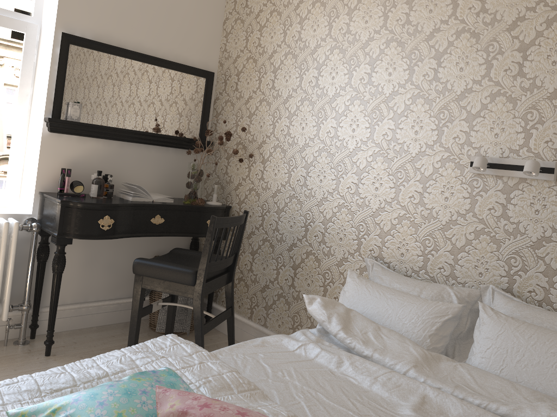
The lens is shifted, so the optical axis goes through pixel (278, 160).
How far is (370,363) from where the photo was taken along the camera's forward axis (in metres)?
1.56

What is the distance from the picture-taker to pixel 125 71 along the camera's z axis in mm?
2992

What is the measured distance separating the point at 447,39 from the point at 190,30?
180 centimetres

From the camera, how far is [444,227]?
2.10m

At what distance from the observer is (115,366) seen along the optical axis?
1315mm

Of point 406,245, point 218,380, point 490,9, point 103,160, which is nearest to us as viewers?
point 218,380

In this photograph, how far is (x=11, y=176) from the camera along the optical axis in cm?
282

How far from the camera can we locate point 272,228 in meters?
2.90

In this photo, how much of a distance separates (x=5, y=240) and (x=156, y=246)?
3.24 feet

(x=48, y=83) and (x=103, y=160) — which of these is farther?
(x=103, y=160)

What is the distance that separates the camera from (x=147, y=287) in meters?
2.36

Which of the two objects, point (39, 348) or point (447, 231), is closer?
point (447, 231)

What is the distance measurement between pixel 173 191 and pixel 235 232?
94 cm

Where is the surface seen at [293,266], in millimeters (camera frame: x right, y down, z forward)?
(85, 610, 2741)

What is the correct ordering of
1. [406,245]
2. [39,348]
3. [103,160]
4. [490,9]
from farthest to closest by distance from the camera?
[103,160] → [39,348] → [406,245] → [490,9]

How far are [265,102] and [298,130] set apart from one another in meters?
0.36

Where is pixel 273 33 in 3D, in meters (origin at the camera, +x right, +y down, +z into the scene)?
(-0.03, -0.81, 3.06)

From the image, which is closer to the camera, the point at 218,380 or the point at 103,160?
the point at 218,380

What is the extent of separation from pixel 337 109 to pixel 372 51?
360 mm

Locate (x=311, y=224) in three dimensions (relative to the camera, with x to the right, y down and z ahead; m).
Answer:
(0.19, 0.36, 2.67)

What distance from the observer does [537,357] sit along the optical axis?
149 cm

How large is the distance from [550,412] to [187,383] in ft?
3.11

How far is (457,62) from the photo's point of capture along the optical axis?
6.99 feet
